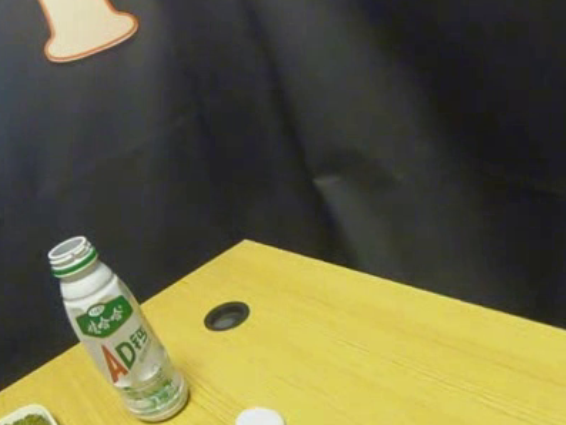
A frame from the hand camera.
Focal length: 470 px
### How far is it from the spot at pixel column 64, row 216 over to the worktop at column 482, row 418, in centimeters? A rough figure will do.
63

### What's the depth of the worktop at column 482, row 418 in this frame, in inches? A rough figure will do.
11

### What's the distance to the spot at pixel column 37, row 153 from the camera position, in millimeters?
633

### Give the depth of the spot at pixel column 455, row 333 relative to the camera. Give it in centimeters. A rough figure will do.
39

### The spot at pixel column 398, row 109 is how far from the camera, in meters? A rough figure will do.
0.78

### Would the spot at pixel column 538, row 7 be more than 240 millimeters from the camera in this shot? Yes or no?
yes

